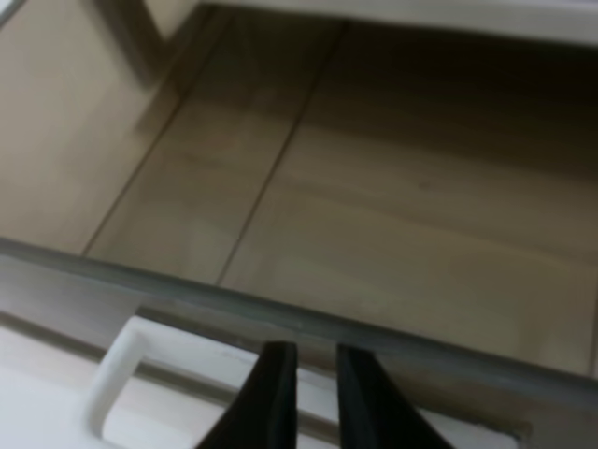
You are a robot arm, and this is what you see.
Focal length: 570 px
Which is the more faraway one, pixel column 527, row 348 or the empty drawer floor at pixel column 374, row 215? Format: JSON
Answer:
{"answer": "empty drawer floor at pixel column 374, row 215"}
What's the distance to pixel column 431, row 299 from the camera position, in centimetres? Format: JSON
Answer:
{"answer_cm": 20.5}
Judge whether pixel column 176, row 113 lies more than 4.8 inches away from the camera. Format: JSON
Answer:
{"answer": true}
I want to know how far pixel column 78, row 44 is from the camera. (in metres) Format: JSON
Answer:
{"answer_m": 0.231}
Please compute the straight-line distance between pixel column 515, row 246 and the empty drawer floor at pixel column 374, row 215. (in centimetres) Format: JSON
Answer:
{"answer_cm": 5.4}
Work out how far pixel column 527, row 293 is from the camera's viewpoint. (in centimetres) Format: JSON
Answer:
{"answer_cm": 19.9}
